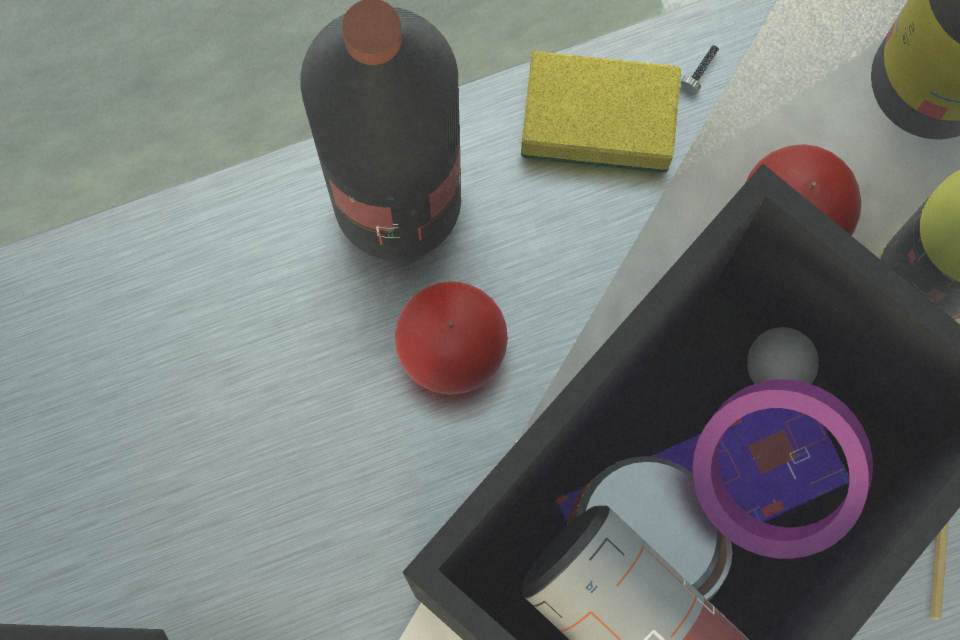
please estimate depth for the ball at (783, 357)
~104.4 cm
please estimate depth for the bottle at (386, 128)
~94.9 cm
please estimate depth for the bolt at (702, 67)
~121.2 cm
